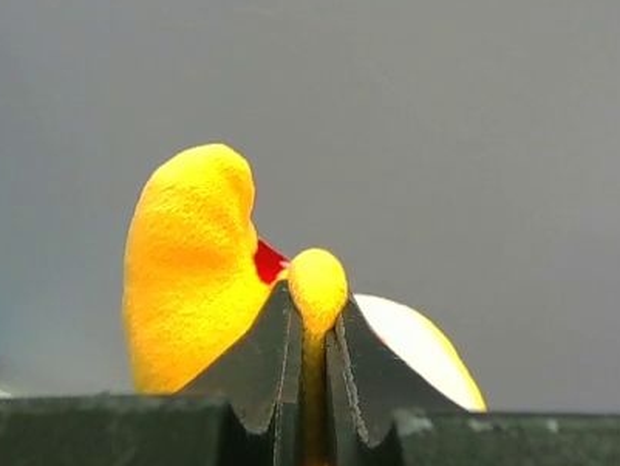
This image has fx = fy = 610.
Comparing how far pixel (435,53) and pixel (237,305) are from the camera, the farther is pixel (435,53).
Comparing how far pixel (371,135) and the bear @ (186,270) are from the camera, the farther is pixel (371,135).
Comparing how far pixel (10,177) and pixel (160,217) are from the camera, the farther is pixel (10,177).
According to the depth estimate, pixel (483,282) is 0.757 m from the camera.
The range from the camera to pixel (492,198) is 0.719 m.
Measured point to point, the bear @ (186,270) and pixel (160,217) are 0.015 m apart.
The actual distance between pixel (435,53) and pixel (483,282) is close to 0.285 m.
